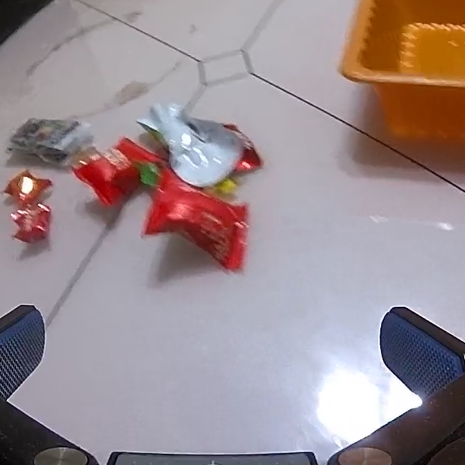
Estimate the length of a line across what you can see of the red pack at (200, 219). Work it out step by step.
Actual size ~ 6.6 cm
Opposite edges: (151, 199), (246, 239)
Size in pixels = sqrt((246 - 151)**2 + (239 - 199)**2) = 103 px
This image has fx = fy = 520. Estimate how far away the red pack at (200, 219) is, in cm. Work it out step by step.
Distance = focal length * actual size / size in pixels = 520 * 6.6 / 103 = 33.3 cm
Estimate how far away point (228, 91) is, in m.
0.458
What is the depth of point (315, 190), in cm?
34.9
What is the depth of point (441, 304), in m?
0.265
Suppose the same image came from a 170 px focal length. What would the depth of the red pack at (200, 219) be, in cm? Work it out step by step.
Distance = focal length * actual size / size in pixels = 170 * 6.6 / 103 = 10.9 cm
